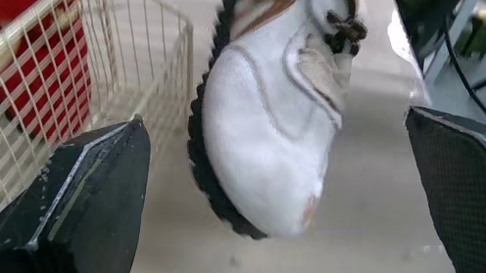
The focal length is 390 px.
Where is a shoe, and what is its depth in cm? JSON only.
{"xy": [266, 121], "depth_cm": 14.5}
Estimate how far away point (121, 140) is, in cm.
8.2
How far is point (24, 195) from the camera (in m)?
0.062
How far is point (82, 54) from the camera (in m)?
0.268
